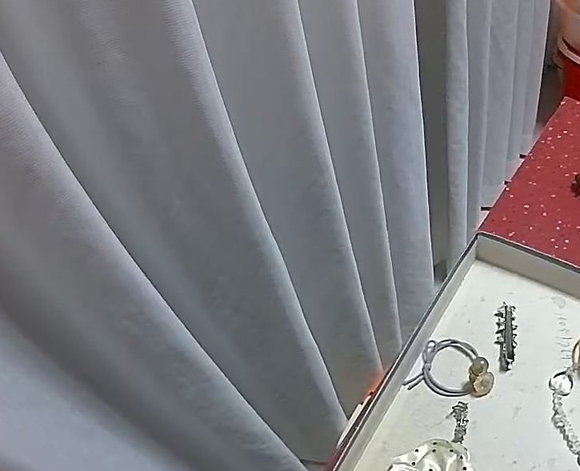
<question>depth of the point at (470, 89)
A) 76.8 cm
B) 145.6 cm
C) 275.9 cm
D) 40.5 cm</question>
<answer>A)</answer>
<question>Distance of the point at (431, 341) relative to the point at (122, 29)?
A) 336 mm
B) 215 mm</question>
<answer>A)</answer>
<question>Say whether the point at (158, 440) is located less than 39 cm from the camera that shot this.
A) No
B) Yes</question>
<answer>A)</answer>
